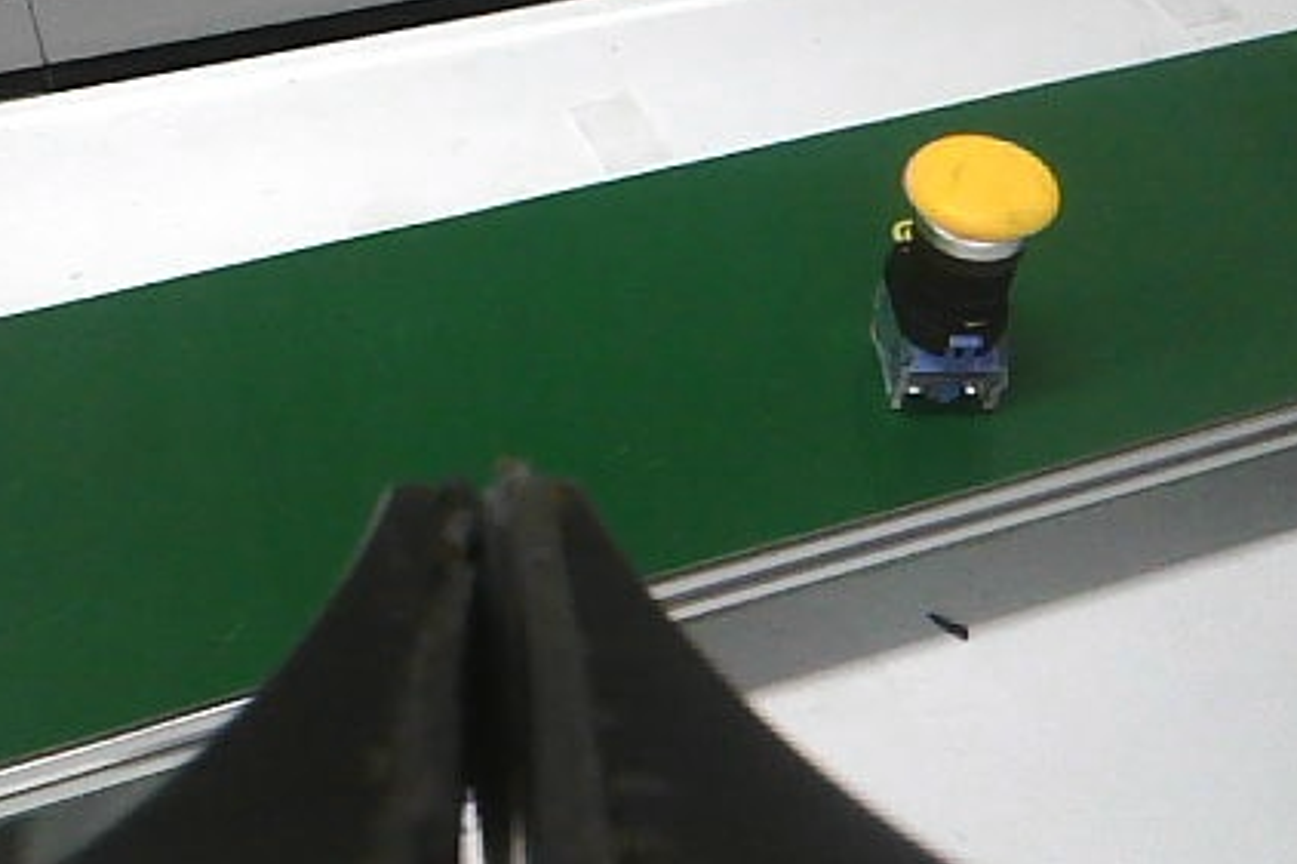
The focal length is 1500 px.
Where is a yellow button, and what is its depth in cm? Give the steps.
Location: (978, 189)
Opposite edges: (905, 189), (1058, 189)
Apparent span = 1058 - 905 = 153 px
True span ≈ 3.8 cm
Depth = focal length · true span / apparent span = 1500 · 3.8 / 153 = 37.3 cm
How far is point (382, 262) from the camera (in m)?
0.475
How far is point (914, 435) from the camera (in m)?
0.418
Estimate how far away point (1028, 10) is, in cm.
67.9
